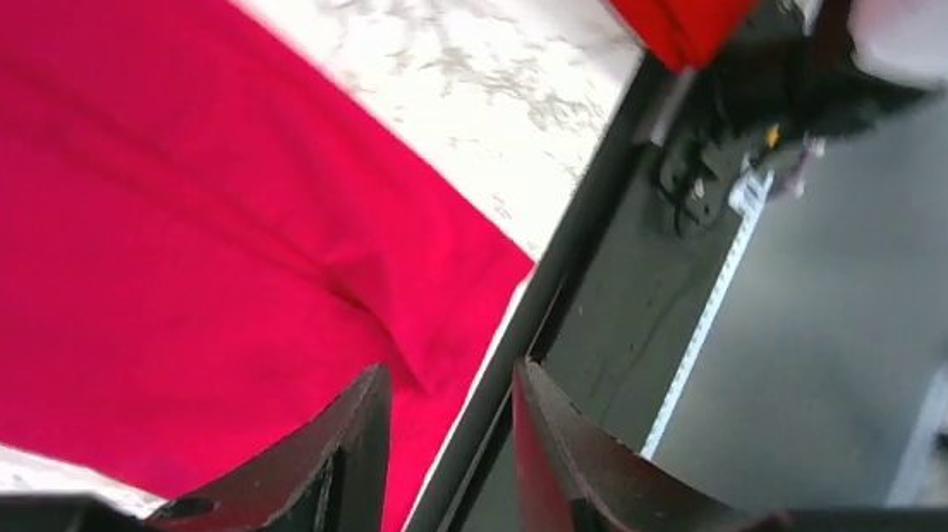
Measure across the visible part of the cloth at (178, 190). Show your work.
Actual size: about 22.8 cm
Endpoints: (88, 463), (239, 11)
Size in pixels = sqrt((239 - 88)^2 + (463 - 11)^2) = 477 px
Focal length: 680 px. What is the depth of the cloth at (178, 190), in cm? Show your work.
Depth = focal length * actual size / size in pixels = 680 * 22.8 / 477 = 32.5 cm
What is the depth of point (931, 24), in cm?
32.1
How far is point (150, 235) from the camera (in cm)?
31.5
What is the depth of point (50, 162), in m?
0.290
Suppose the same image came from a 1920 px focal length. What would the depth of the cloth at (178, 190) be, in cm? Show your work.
Depth = focal length * actual size / size in pixels = 1920 * 22.8 / 477 = 91.8 cm
